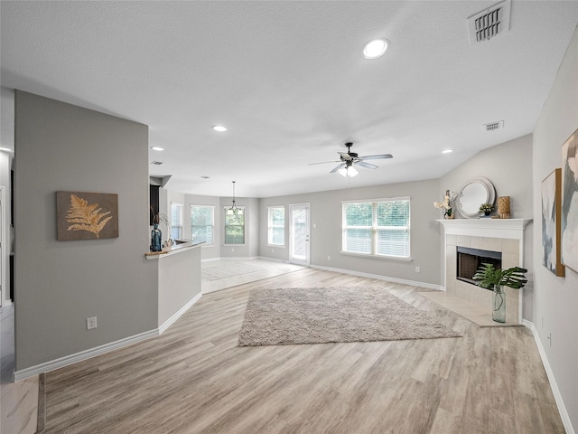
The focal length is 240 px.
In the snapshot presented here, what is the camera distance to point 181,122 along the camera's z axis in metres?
2.91

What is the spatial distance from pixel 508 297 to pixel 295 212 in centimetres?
571

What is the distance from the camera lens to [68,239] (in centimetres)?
243

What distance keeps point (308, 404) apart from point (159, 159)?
4.60 m

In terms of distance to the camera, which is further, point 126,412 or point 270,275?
point 270,275

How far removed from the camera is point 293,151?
13.3 ft

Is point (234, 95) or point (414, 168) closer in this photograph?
point (234, 95)

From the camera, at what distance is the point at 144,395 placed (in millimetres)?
2047

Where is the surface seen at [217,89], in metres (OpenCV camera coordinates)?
(-0.64, -1.13, 2.15)

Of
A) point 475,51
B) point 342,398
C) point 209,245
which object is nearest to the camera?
point 475,51

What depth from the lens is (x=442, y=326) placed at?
333 centimetres

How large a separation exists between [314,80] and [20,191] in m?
2.82

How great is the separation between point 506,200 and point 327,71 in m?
3.45

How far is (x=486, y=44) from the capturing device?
158 cm

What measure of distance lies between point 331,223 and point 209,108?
5220 mm

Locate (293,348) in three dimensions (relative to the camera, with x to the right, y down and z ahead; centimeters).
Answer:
(6, 154, 284)

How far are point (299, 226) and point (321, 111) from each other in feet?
19.0

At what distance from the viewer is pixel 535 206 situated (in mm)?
3115

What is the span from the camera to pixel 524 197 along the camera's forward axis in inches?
134

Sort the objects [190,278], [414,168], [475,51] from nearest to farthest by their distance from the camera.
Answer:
[475,51] < [190,278] < [414,168]

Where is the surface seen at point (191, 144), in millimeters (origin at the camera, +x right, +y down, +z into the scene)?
(-1495, -1119, 3738)

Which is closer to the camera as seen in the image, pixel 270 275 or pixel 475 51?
pixel 475 51

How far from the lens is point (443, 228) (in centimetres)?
511
